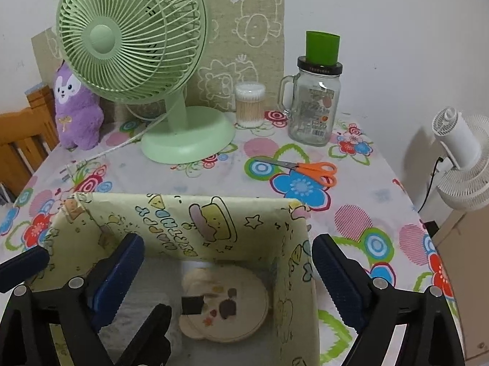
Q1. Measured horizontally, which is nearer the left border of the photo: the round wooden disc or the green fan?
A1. the green fan

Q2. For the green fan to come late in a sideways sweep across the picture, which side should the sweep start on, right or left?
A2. right

